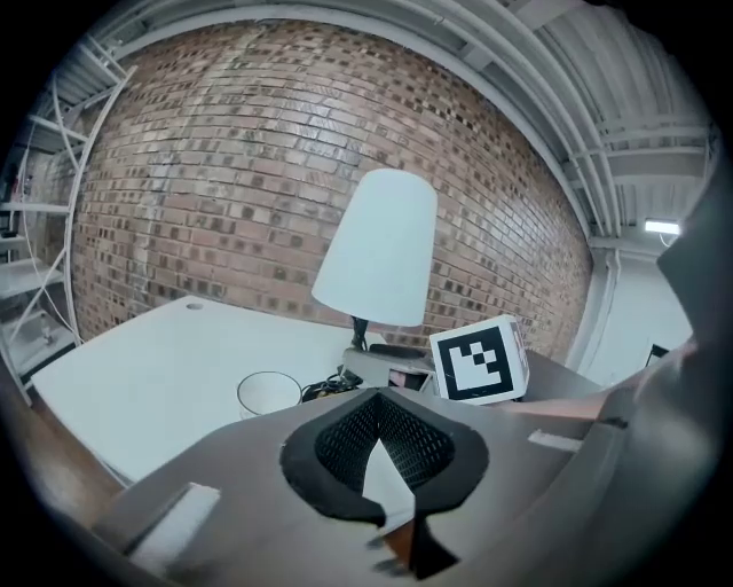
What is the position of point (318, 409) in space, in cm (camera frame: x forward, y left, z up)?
(8.3, 2.9, -6.4)

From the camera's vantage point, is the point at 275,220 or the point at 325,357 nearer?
the point at 325,357

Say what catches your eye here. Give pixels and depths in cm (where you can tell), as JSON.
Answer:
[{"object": "lamp", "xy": [379, 247], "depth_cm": 17.2}, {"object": "cup", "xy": [269, 392], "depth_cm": 19.9}, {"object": "table", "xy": [126, 378]}]

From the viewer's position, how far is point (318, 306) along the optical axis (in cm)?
64.8

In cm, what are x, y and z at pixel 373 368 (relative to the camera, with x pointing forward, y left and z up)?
(18.2, -0.3, -8.2)

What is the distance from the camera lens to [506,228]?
0.827m

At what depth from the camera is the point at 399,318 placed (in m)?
0.178

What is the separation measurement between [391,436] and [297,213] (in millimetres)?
659

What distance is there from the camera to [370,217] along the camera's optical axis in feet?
0.573

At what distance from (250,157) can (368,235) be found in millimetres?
683

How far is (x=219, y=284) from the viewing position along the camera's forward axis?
1.723 ft

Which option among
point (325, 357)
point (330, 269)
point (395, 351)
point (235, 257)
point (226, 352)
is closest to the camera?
point (330, 269)

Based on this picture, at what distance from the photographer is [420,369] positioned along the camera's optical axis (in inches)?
5.71

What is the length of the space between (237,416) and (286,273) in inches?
19.22

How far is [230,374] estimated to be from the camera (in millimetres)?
270

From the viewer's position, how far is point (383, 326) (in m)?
0.739

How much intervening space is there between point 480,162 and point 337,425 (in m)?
1.164

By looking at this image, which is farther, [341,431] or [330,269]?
[330,269]
